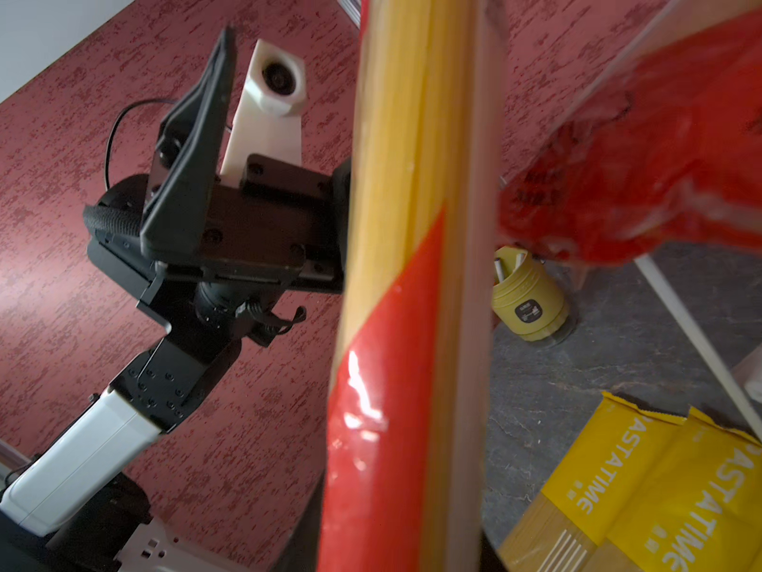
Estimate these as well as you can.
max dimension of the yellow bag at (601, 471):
13.9 centimetres
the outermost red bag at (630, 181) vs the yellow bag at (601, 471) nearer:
the outermost red bag
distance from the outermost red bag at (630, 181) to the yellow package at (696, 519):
34.0 centimetres
